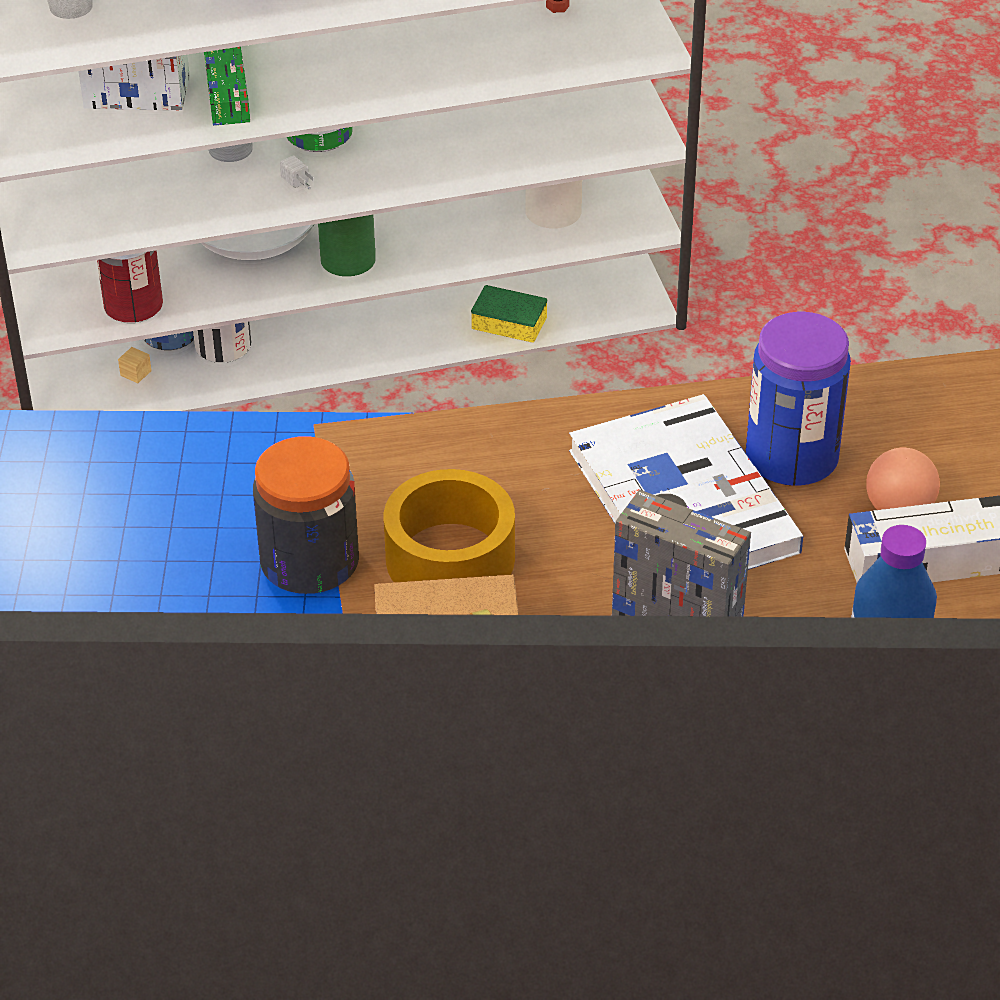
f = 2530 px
Input: Looking at the picture, what's the actual width of the roll of tape, in meters?
Output: 0.10
Input: Jaw opening for the ball, in meters?
Output: 0.05
Input: How wide must the gripper open to fit around the jar @ [798, 398], in meters?
Output: 0.07
